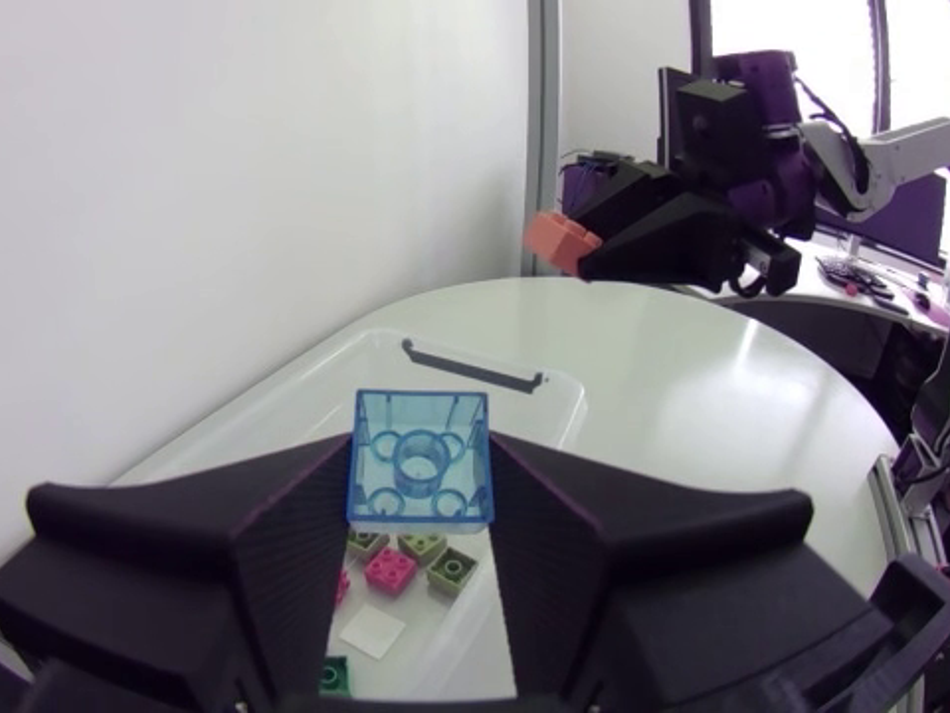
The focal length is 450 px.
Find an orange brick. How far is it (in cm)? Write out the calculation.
Position in the image: (555, 240)
Edges: (531, 222), (582, 257)
Size in the image = √((582 − 531)² + (257 − 222)²) = 62 px
Physical size ≈ 3.1 cm
Depth = focal length × physical size / size in the image = 450 × 3.1 / 62 = 22.5 cm
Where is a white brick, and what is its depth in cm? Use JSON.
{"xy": [371, 628], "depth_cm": 29.6}
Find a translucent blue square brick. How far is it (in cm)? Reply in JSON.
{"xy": [420, 462], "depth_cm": 9.3}
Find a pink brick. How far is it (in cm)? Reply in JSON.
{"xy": [392, 571], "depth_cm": 32.5}
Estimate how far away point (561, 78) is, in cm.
81.3
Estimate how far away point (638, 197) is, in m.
0.241
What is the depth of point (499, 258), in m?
1.477
